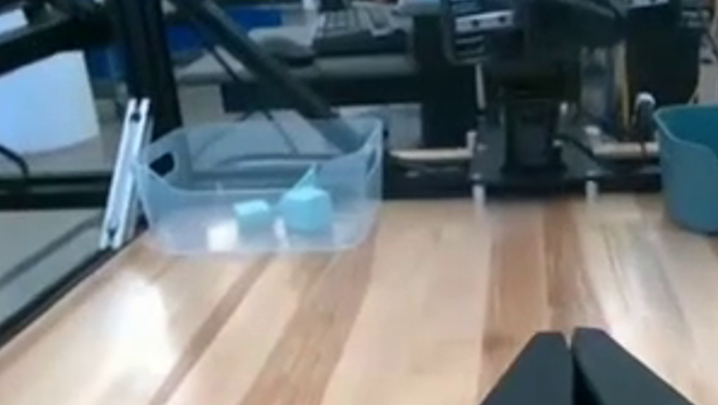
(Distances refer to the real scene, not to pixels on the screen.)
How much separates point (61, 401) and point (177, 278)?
168mm

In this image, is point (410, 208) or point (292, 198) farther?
point (410, 208)

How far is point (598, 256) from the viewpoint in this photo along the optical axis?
0.580 m

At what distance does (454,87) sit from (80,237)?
0.491m

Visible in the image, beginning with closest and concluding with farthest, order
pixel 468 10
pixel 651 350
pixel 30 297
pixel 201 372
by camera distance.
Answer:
pixel 651 350 → pixel 201 372 → pixel 468 10 → pixel 30 297

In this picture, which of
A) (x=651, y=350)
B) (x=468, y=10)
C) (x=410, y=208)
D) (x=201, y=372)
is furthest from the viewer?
(x=410, y=208)

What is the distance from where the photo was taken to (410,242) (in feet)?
2.127

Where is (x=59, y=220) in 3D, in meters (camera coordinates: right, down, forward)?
(-0.279, 0.018, 0.793)

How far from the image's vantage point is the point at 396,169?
0.782m

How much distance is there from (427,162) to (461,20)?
10.58 inches

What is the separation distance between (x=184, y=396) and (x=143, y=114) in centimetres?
36.3

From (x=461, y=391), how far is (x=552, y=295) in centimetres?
13.3

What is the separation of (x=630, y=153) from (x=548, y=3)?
0.906 feet

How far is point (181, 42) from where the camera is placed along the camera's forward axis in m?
0.761

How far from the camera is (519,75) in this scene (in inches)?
28.06

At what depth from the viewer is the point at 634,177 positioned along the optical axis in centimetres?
71.2

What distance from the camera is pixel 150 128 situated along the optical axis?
76.7 cm

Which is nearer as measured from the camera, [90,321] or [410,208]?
[90,321]

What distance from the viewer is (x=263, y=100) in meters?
0.773

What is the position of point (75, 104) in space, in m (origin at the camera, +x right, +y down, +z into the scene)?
(-1.197, -0.418, 3.620)

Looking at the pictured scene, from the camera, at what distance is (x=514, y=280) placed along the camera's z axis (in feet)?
1.825

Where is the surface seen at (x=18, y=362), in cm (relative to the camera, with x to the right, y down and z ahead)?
(-21.1, 10.1, 52.7)

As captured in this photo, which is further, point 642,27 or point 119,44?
point 119,44
